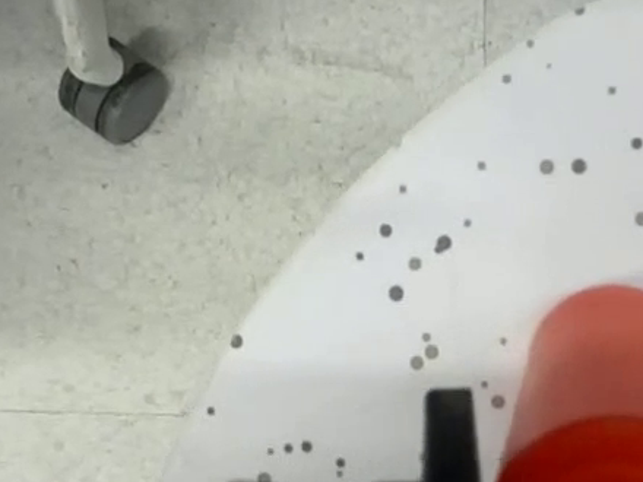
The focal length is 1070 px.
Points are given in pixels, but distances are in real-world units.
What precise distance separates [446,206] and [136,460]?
68.5 cm

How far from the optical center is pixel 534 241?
0.224m

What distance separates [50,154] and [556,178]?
0.698 m

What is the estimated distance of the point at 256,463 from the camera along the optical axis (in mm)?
244

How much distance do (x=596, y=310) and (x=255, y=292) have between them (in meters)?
0.639

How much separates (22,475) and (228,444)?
0.704 m

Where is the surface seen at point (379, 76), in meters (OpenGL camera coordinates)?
(0.043, 0.117, -0.784)

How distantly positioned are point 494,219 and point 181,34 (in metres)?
0.635

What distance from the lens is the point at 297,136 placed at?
0.806m

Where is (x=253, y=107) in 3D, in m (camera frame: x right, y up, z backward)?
(-0.048, 0.097, -0.815)

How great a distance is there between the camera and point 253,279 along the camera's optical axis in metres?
0.824

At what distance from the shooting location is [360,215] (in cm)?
23.5

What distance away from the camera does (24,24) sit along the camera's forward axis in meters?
0.869

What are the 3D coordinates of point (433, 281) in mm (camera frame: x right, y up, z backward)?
(24, -9, -231)

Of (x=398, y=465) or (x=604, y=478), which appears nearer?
(x=604, y=478)

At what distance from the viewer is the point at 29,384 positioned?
0.890 metres

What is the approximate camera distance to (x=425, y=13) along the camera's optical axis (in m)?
0.772

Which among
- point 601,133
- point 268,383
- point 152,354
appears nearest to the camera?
point 601,133

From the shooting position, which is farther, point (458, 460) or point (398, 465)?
point (398, 465)

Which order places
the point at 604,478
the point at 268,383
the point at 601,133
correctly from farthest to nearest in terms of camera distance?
the point at 268,383 > the point at 601,133 > the point at 604,478

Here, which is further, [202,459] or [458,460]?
[202,459]

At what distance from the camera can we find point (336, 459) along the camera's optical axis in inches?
9.43

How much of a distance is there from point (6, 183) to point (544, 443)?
0.808 m
